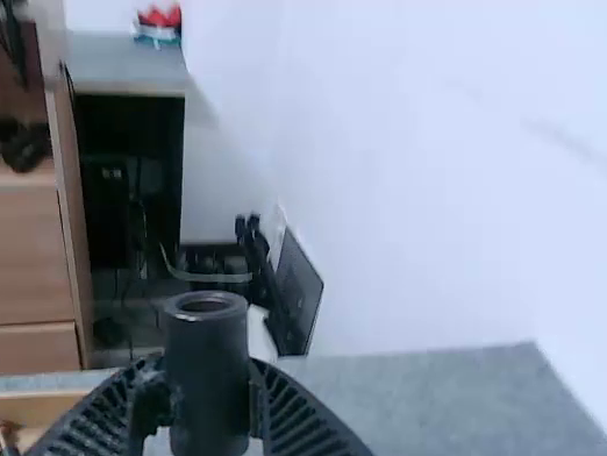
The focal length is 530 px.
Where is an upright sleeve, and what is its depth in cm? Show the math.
Pixel: (206, 350)
Edge pixels: (168, 378), (248, 378)
Apparent size = 248 - 168 = 80 px
Real size ≈ 1.8 cm
Distance from the camera = focal length * real size / apparent size = 530 * 1.8 / 80 = 11.9 cm
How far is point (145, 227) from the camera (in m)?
1.65
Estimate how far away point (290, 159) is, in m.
1.32
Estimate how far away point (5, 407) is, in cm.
46.0
